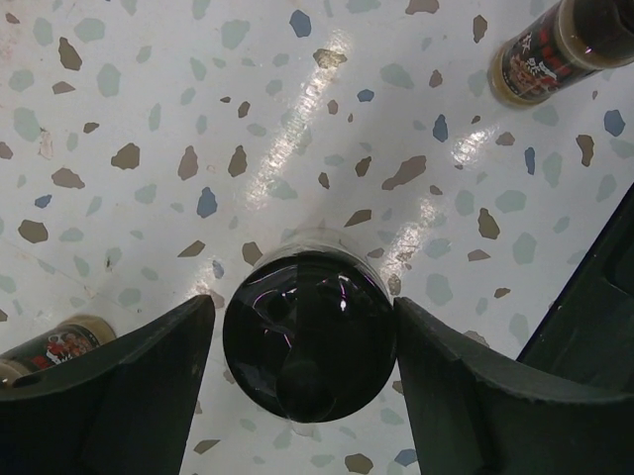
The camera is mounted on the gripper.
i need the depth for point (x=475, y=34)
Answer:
about 8.9 inches
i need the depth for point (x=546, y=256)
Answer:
about 9.4 inches
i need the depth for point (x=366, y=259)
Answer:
about 9.5 inches
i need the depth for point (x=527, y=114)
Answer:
about 9.1 inches
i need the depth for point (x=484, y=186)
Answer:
about 9.3 inches
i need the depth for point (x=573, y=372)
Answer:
about 9.6 inches
